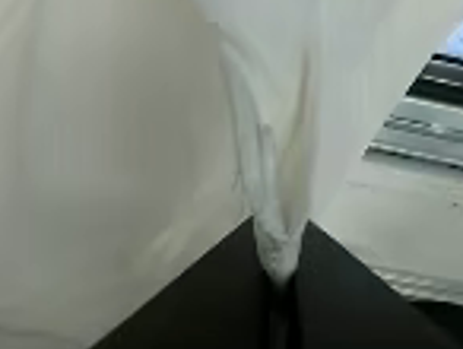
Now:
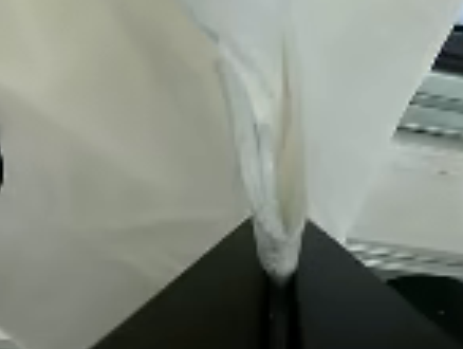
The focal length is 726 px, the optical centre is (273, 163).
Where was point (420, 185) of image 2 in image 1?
[431, 213]
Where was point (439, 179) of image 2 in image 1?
[450, 207]
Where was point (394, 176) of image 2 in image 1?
[406, 203]
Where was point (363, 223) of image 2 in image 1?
[375, 248]
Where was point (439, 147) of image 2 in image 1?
[450, 176]
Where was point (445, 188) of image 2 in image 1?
[456, 217]
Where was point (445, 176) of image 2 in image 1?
[456, 205]
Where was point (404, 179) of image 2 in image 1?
[416, 206]
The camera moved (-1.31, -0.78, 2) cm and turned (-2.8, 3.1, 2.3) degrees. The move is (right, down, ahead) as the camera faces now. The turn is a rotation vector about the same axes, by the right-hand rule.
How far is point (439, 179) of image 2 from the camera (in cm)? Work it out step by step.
Same point in image 1: (450, 207)
Lens distortion: small
Corrected for the turn = (450, 207) rotated by (2.8, -3.1, -2.3) degrees = (410, 165)
Parallax in x = 410 - 439 = -29 px
Pixels from centre = 410 - 273 = 137 px
Depth = (focal length * move right - pixels from centre * move ahead) / parallax = (726 * (-1.31) - 137 * 2) / (-29) = (-951.06 - 274) / (-29) = -1225.06 / (-29) = 42.2 cm
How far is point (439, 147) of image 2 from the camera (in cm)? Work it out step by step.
Same point in image 1: (450, 176)
Lens distortion: small
Corrected for the turn = (450, 176) rotated by (2.8, -3.1, -2.3) degrees = (409, 134)
Parallax in x = 409 - 439 = -30 px
Pixels from centre = 409 - 273 = 136 px
Depth = (focal length * move right - pixels from centre * move ahead) / parallax = (726 * (-1.31) - 136 * 2) / (-30) = (-951.06 - 272) / (-30) = -1223.06 / (-30) = 40.8 cm
